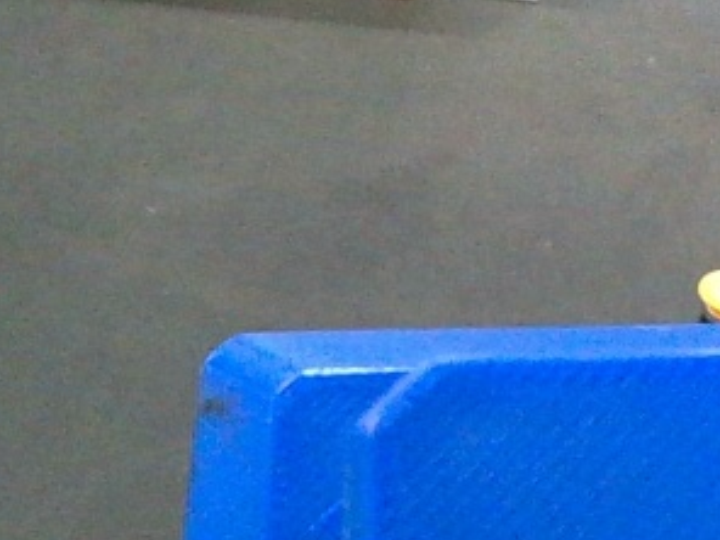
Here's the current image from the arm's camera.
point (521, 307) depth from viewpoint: 62.7 cm
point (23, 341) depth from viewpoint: 58.3 cm
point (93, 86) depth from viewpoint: 90.8 cm
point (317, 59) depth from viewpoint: 99.0 cm
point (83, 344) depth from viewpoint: 58.3 cm
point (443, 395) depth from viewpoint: 6.4 cm
